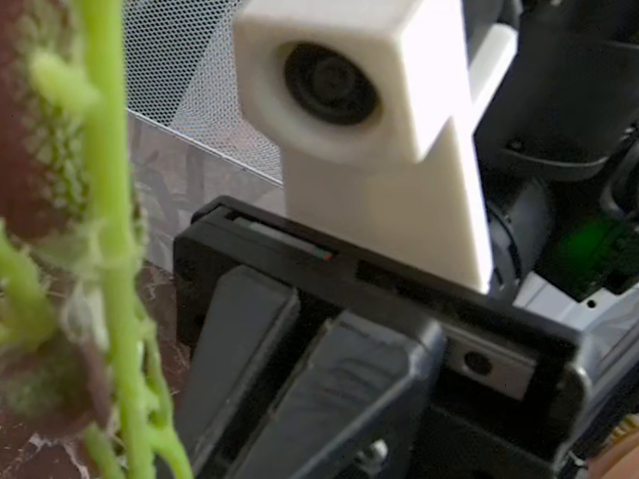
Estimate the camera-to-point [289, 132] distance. About 126 millimeters.
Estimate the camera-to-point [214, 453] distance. About 131 millimeters.
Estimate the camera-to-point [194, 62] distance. About 660 millimeters.
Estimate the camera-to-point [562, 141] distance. About 197 millimeters.
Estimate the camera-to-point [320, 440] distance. About 128 millimeters.
